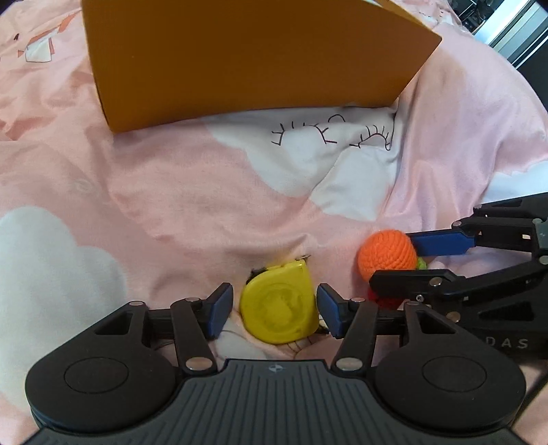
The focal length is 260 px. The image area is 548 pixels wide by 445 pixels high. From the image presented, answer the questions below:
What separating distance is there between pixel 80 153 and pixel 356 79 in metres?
0.24

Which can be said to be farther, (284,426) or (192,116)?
(192,116)

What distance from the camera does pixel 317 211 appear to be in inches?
8.05

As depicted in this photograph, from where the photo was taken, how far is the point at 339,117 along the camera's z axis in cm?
23.3

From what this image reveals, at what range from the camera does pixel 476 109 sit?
0.661 feet

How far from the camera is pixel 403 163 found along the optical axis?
0.759 ft

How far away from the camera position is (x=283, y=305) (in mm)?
138

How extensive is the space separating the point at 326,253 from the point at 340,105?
0.504 feet

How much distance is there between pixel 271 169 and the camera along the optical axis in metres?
0.20

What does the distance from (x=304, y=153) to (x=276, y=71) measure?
75 millimetres

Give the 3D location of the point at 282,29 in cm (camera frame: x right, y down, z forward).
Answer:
(0.3, -13.6, 13.4)

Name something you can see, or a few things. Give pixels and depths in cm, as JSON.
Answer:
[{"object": "yellow tape measure", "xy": [278, 312], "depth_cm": 13.7}]

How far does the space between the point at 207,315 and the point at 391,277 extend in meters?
0.12

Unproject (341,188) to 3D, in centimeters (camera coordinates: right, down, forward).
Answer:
(5.5, -3.7, 21.4)

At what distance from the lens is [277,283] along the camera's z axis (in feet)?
0.46

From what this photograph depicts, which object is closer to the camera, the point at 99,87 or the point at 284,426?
the point at 284,426

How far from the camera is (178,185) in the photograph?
17.2 cm

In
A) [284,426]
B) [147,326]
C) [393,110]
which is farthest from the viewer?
[393,110]
